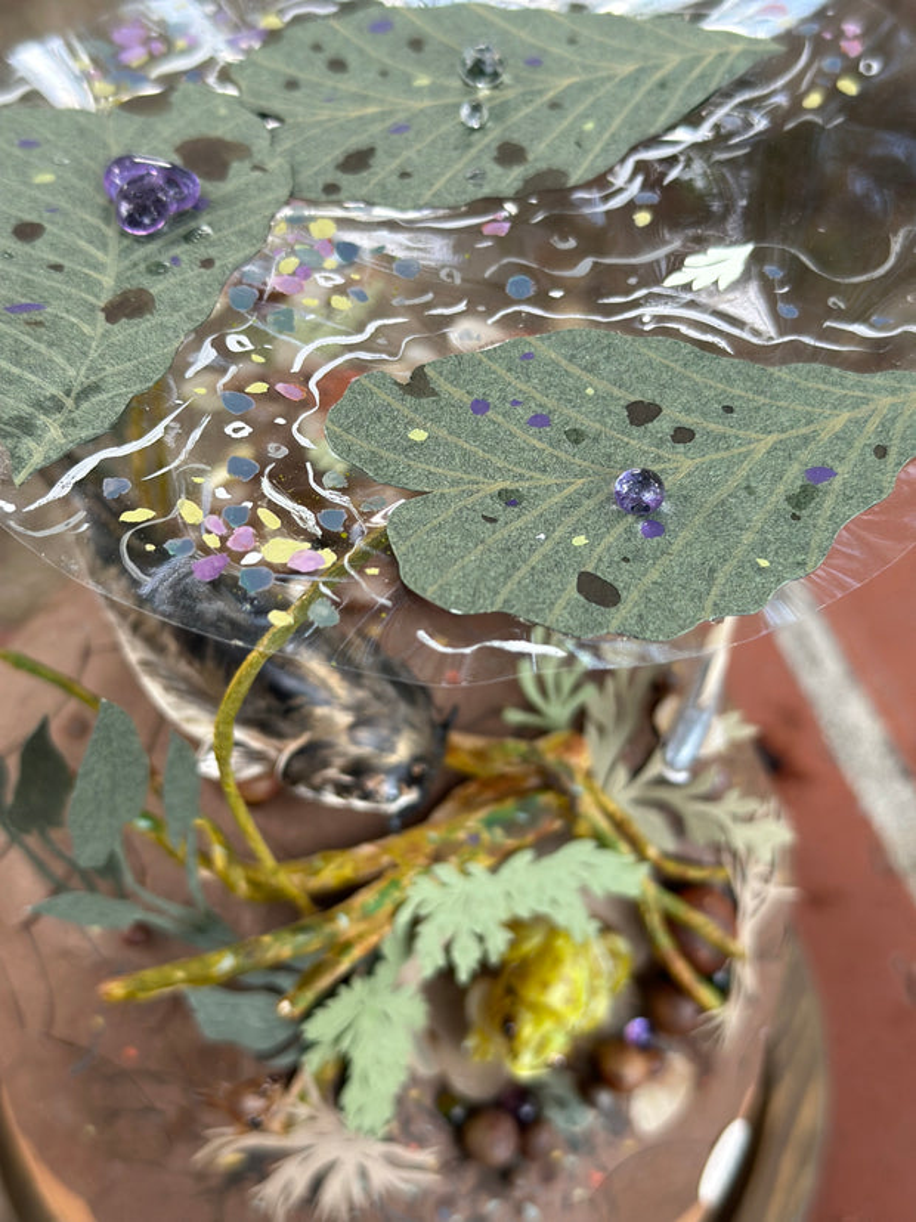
line length the green paper leaf at (504, 899) to the dried plant stem at (240, 695): 2.8 inches
the green paper leaf at (504, 899) size along longest axis: 1.8 inches
the dried plant stem at (240, 695) depth: 10.7 inches
the green paper leaf at (504, 899) camera depth: 12.3 inches
